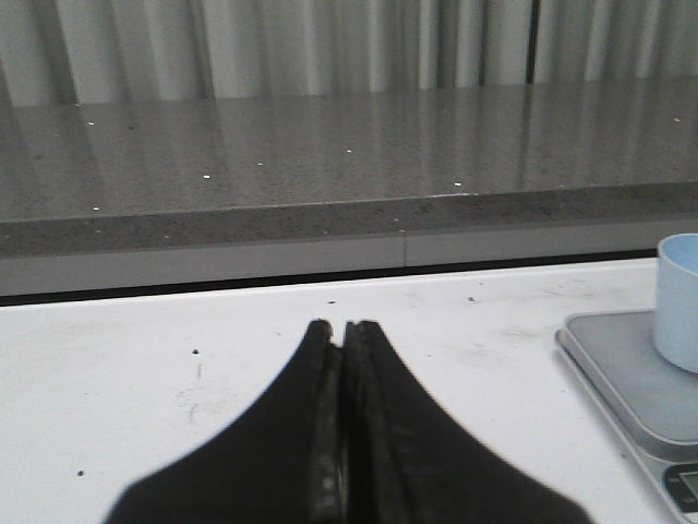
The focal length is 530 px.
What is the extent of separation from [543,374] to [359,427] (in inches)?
15.68

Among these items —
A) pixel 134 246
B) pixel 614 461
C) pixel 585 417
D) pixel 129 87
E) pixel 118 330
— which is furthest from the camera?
pixel 129 87

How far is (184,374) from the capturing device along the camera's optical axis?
464mm

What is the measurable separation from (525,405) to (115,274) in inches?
17.14

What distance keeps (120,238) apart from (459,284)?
14.41 inches

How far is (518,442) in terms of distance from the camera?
0.382 meters

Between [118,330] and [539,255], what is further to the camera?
[539,255]

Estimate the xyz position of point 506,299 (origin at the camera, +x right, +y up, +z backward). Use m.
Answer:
(0.163, -0.065, -0.559)

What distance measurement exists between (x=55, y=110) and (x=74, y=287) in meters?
0.565

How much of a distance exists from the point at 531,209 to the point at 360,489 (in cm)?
54.4

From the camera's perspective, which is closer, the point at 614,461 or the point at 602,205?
the point at 614,461

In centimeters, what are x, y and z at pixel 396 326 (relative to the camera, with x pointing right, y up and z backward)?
(4.5, -8.7, -51.9)

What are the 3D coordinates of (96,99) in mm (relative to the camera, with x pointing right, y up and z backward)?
(-475, 258, -1012)

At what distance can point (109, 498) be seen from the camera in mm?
352

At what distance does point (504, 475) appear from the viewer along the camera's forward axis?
0.064 metres

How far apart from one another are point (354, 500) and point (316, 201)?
1.608ft

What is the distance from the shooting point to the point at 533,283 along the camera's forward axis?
58.8 cm

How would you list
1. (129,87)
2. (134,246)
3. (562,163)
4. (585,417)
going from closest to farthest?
(585,417)
(134,246)
(562,163)
(129,87)

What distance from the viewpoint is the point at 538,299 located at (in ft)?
1.828

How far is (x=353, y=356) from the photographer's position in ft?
0.357

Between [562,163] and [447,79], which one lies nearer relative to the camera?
[562,163]

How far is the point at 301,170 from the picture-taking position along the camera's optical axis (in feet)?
2.174

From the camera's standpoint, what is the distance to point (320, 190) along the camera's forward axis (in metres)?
0.599
